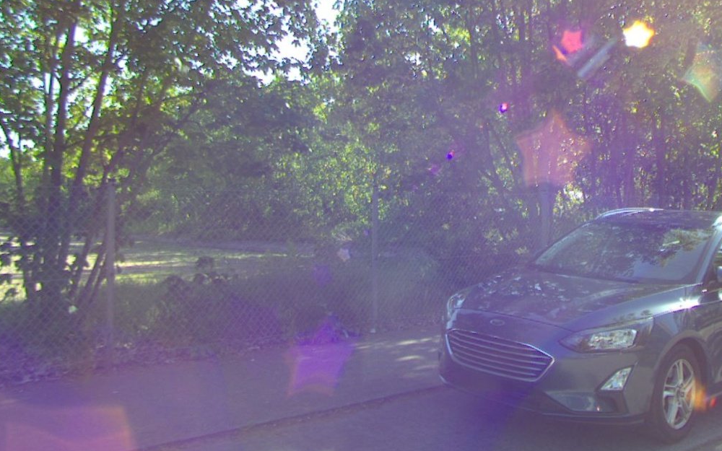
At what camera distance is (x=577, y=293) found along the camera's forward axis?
4.87 metres

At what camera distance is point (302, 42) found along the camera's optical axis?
28.1 ft

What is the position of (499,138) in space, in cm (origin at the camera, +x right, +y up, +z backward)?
(228, 136, -1155)

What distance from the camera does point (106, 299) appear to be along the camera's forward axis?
25.1 feet

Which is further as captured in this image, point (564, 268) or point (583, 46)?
point (583, 46)

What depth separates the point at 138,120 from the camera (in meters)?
7.94

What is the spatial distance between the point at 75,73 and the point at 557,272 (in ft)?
18.9

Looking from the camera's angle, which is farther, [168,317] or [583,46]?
[583,46]

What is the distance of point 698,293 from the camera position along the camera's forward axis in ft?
16.2

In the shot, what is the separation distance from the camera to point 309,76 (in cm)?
830

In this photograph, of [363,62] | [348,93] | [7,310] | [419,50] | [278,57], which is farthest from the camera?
[348,93]

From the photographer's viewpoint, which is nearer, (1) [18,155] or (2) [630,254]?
(2) [630,254]

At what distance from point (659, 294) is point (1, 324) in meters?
5.57

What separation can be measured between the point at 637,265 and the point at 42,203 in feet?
16.9

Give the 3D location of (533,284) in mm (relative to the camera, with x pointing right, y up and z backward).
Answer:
(1242, -405, -5112)

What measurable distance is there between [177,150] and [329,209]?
81.2ft

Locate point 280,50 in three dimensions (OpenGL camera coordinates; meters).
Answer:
(-0.88, 1.86, -7.86)

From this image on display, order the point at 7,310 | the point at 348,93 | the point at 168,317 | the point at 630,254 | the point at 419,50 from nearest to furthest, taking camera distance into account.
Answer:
the point at 630,254 < the point at 7,310 < the point at 168,317 < the point at 419,50 < the point at 348,93

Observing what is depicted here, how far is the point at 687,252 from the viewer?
21.7 ft

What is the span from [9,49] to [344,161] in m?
23.4

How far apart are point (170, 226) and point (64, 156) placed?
107 feet

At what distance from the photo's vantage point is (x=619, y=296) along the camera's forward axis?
4.82 meters

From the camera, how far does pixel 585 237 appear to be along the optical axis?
235 inches
